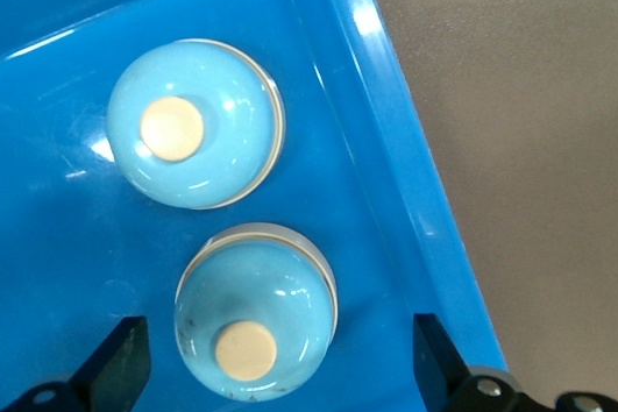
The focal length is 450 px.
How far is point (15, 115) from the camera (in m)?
0.182
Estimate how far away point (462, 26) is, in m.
0.176
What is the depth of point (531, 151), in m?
0.181
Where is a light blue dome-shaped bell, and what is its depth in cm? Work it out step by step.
Location: (194, 125)
Endpoints: (107, 124), (284, 124)
Size in the image = 284 - 107 = 177 px
Real size: about 6.0 cm
Distance from the camera = focal length * real size / size in the image = 450 * 6.0 / 177 = 15.3 cm
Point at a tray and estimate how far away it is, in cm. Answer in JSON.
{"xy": [52, 249], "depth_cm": 18.8}
